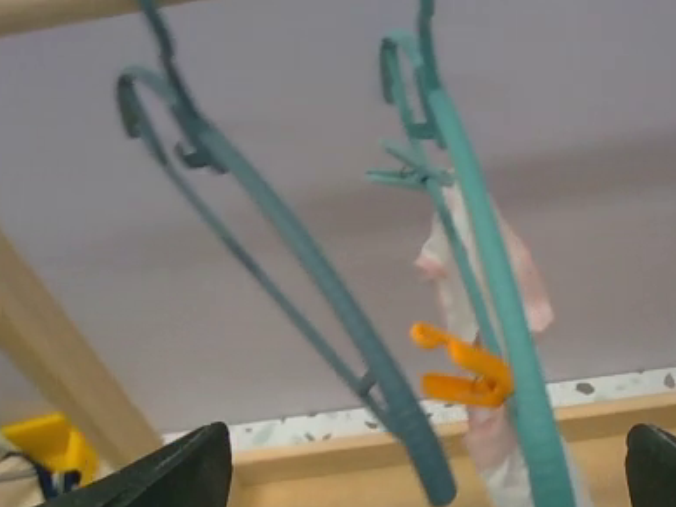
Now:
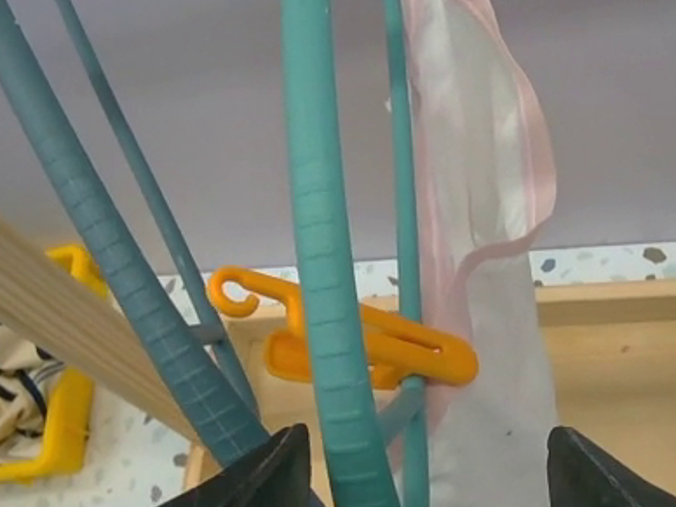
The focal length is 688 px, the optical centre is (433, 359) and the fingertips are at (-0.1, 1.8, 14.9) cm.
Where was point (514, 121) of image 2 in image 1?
[512, 268]
